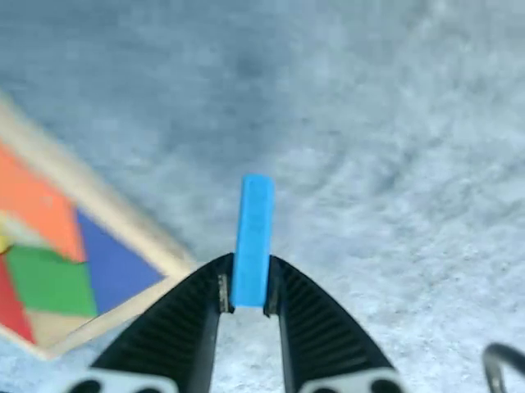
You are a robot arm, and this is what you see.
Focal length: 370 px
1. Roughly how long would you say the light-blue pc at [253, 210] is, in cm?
I'd guess 3.8 cm.
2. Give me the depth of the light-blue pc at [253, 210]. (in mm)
Around 105 mm.
